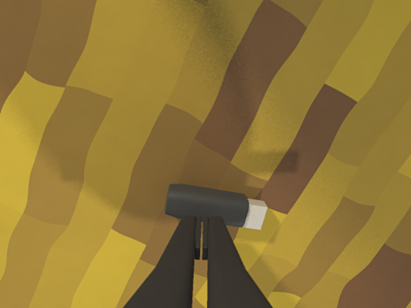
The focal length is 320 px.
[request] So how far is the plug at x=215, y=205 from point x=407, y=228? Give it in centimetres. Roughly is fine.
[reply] 11
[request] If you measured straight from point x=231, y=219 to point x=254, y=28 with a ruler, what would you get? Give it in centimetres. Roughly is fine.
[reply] 8
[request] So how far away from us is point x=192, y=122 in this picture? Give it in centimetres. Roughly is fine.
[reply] 14
